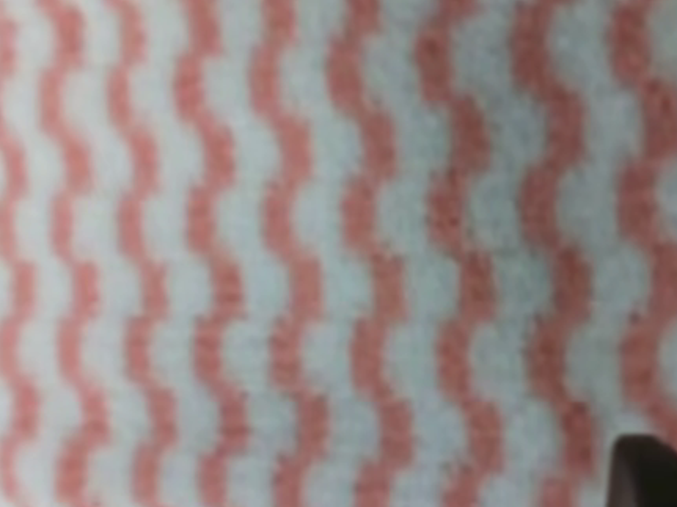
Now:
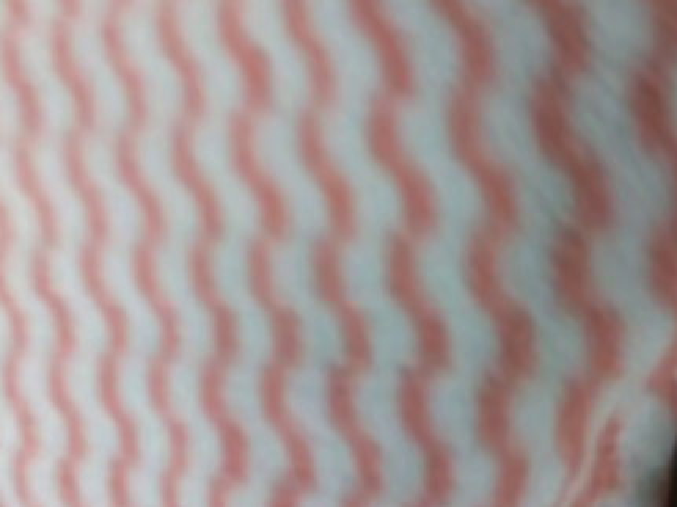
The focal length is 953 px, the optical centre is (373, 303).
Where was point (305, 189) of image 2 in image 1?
[109, 141]
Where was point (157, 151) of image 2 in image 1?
out of view
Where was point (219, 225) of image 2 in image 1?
[24, 179]
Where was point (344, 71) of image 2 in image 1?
[148, 23]
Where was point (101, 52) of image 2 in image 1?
out of view
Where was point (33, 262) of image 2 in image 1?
out of view
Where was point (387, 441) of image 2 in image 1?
[185, 394]
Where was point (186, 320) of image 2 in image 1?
out of view
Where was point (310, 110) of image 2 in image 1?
[115, 62]
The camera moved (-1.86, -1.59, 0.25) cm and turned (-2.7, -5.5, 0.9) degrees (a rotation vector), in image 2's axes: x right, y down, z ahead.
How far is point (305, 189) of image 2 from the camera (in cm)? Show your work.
Same point in image 1: (109, 141)
Lens distortion: small
Without the rotation = (109, 141) rotated by (2.7, 5.5, -0.9) degrees = (201, 102)
Shift in x = 201 - 305 = -104 px
Pixels from centre = 201 - 373 = -172 px
Depth = (focal length * move right - pixels from centre * move ahead) / shift = (953 * (-1.86) - (-172) * 0.25) / (-104) = (-1772.58 - (-43)) / (-104) = -1729.58 / (-104) = 16.6 cm
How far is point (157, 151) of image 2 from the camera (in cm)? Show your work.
Same point in image 1: out of view, so can't triangulate
Estimated depth ≈ 18.5 cm
